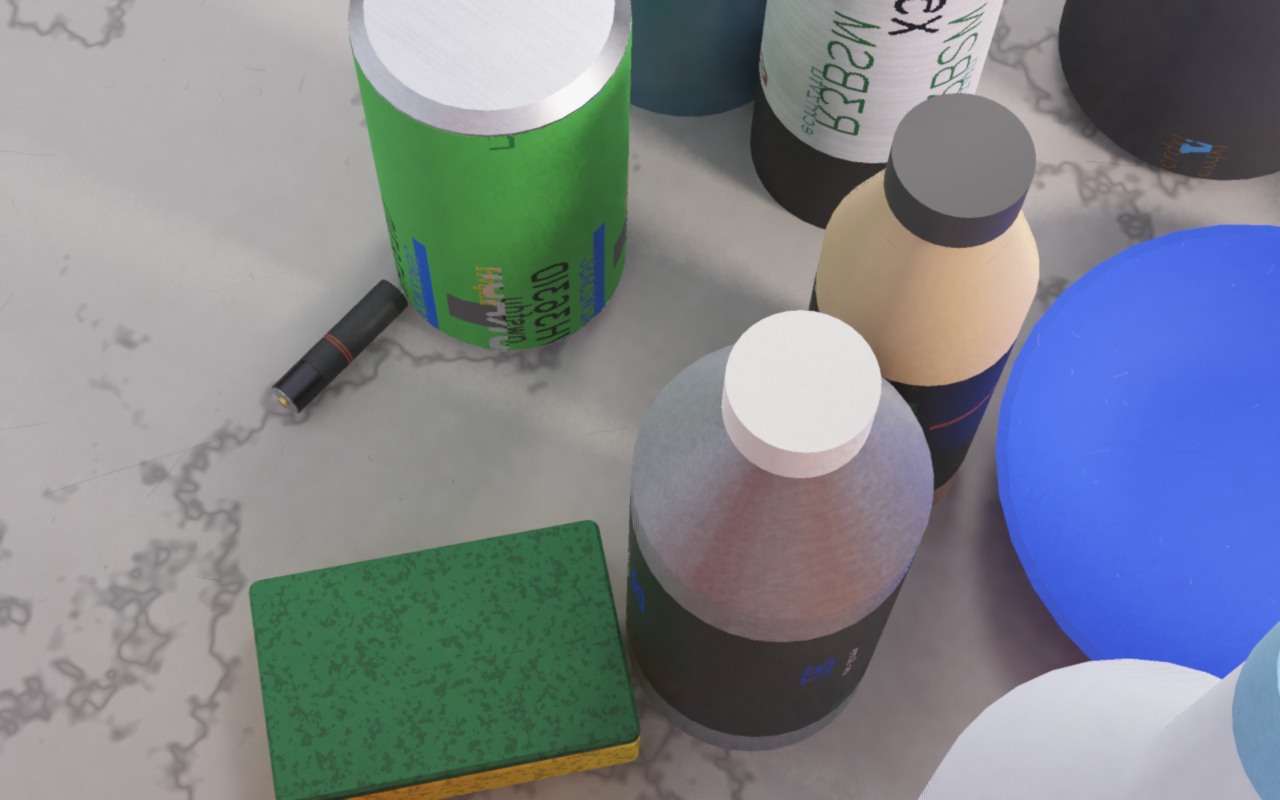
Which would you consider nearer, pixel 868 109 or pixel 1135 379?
pixel 868 109

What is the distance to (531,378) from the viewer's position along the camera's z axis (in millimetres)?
559

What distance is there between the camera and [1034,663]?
52.7cm

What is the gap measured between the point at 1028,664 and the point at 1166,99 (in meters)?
0.16

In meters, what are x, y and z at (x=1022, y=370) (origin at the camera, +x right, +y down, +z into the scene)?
(0.101, -0.008, 0.531)

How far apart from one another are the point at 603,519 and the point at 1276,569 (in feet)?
0.59

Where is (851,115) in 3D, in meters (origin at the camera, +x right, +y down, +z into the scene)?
(0.055, -0.074, 0.523)

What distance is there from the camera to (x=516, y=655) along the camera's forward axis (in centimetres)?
50.0

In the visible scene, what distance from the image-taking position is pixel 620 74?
0.47 meters

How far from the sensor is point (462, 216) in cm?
48.9

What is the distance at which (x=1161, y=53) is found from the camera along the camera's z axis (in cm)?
54.2

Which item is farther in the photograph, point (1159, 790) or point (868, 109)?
point (868, 109)

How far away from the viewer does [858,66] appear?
0.50 m

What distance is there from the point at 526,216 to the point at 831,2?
0.296 ft

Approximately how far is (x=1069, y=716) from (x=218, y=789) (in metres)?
0.27

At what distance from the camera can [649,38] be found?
56.1cm

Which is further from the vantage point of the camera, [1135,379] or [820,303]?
[1135,379]
